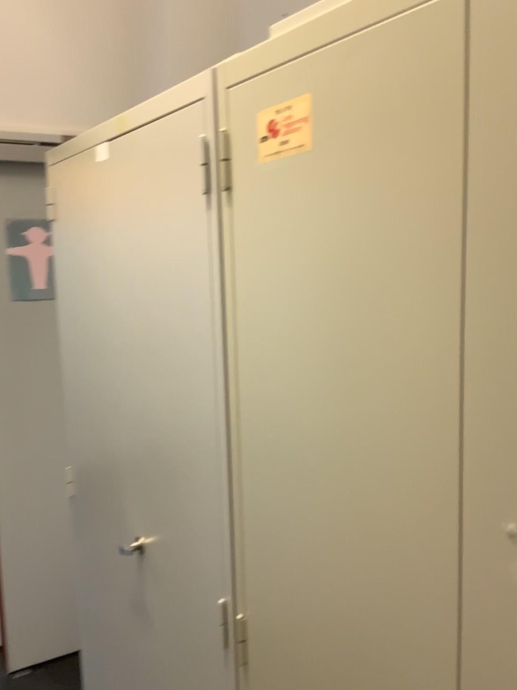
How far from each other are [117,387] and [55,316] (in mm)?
612

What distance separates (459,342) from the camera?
0.70 metres

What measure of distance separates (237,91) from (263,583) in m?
0.76

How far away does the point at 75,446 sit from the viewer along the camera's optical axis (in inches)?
80.1

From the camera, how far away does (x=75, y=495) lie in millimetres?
2069

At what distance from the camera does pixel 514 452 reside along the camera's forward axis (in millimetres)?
653

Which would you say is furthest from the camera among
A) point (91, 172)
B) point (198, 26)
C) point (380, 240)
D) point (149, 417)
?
point (198, 26)

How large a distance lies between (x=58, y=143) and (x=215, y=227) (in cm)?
166

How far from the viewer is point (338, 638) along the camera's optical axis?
938 millimetres

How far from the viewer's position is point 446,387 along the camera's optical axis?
2.38 feet

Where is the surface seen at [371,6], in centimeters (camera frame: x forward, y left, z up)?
(77, -12, 37)

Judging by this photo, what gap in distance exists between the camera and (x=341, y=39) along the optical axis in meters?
0.82

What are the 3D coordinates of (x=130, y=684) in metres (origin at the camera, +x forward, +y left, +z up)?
(1.72, 0.32, -0.84)

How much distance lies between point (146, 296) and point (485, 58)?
0.88 m

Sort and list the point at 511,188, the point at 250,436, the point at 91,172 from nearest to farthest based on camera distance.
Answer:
the point at 511,188
the point at 250,436
the point at 91,172

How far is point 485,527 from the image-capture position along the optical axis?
696 mm

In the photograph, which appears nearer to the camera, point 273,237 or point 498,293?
point 498,293

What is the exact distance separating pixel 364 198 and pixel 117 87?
7.18 ft

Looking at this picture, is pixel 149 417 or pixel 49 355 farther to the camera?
pixel 49 355

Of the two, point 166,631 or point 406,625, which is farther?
point 166,631

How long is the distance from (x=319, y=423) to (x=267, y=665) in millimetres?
456

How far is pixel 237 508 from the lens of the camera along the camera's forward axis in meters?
1.15

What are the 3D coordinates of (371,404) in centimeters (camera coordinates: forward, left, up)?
(83, -14, -7)
